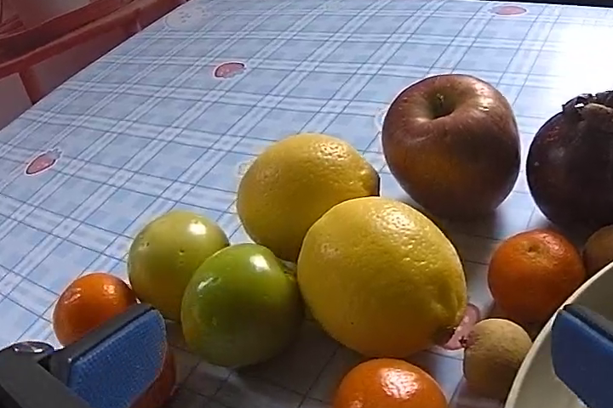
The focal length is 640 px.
In the camera image, which way should you not move to go from the dark mangosteen toward the red apple, right or left?
1. right 2. left
Answer:
1
In the camera image, which way does the gripper travel when it goes straight from the red apple over to the dark mangosteen: left or right?
1. right 2. left
Answer:
1
